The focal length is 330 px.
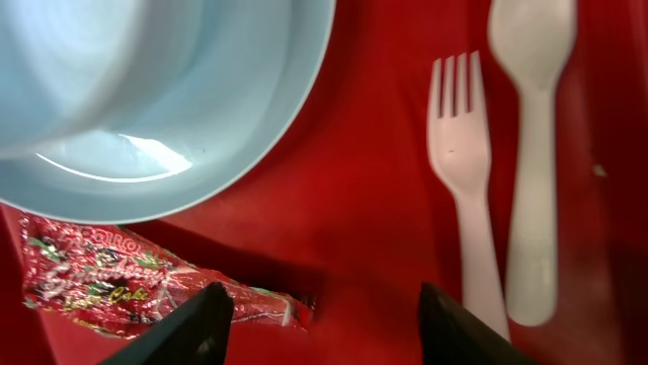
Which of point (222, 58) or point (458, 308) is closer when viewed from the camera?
point (458, 308)

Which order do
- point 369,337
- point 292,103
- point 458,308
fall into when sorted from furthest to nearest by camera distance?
point 369,337 > point 292,103 > point 458,308

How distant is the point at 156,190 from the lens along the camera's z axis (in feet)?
0.451

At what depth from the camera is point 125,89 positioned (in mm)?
140

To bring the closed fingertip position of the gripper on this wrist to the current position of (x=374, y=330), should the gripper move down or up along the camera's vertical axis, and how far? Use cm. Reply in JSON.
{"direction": "down", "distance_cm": 3.5}

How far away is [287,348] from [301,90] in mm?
118

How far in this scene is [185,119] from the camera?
139 mm

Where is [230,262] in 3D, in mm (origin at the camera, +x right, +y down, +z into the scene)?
(-43, 36, 150)

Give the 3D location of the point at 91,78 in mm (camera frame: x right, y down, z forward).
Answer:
(-99, -45, 138)

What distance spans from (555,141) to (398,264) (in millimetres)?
86

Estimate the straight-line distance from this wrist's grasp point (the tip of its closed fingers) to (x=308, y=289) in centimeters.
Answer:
5.9

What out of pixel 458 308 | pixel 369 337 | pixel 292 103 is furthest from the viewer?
pixel 369 337

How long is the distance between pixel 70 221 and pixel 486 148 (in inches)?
6.70

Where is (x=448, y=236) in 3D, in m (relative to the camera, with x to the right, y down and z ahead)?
(0.055, 0.024, 0.147)

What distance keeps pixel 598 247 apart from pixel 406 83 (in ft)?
0.378

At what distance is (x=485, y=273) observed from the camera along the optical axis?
14.1cm

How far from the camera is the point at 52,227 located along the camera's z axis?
0.138m

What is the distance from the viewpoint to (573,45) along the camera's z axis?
0.132 m

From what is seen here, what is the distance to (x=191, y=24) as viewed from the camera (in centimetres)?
13.5

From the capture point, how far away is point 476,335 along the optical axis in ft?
0.208

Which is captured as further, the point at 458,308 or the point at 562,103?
the point at 562,103

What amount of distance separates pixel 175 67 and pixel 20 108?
7.0 centimetres

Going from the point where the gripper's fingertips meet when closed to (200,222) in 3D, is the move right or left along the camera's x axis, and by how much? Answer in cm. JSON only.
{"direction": "left", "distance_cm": 5.5}

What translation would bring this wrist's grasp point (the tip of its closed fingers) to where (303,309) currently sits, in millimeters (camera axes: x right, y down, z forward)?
(-9, 23, 54)

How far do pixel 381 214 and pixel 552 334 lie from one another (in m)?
0.100

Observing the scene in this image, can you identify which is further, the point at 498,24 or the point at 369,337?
the point at 369,337

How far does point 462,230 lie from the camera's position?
0.139 m
